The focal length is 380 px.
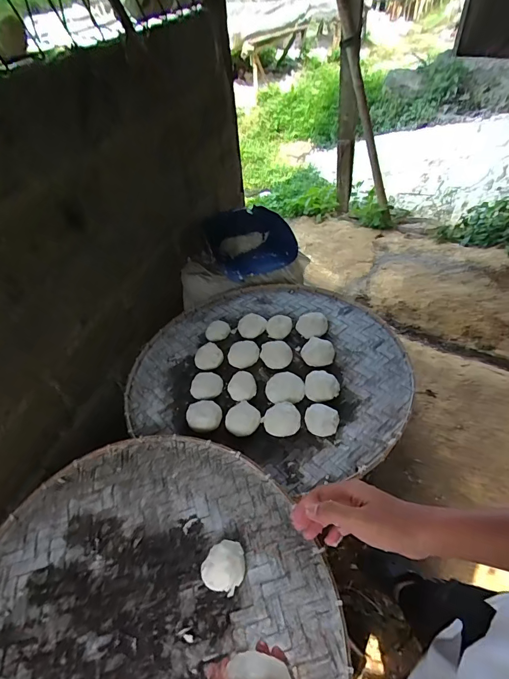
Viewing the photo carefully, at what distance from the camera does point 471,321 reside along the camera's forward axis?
2.05 m

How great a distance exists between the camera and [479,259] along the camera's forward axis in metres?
2.34

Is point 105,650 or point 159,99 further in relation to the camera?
point 159,99

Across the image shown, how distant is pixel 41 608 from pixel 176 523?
271 mm

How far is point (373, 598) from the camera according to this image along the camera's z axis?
1.19 m

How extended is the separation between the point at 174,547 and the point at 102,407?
53.9 cm

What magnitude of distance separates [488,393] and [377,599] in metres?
1.01

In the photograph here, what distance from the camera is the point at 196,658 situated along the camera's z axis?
601 millimetres

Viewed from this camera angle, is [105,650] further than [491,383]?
No

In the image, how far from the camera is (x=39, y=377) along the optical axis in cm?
88.3

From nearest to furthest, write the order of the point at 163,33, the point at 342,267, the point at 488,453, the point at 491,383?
the point at 163,33, the point at 488,453, the point at 491,383, the point at 342,267

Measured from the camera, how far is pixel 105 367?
1.11 meters

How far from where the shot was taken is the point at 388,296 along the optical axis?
7.478 feet

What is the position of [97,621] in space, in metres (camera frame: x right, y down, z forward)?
(-0.269, 0.483, 0.653)

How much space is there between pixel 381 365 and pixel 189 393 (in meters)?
0.50

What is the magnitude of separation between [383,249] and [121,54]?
2.06 meters

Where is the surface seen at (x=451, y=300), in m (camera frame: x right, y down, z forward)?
(1.109, -0.220, 2.146)

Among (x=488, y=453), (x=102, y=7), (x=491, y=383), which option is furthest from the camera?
(x=491, y=383)

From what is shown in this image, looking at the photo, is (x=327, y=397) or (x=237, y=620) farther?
(x=327, y=397)

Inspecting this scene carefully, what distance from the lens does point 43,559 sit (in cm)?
74.6

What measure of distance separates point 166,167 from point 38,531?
3.509 ft

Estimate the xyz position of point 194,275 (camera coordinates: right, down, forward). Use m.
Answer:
(-0.215, -0.227, 1.357)

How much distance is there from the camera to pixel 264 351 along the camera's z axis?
1.03 meters
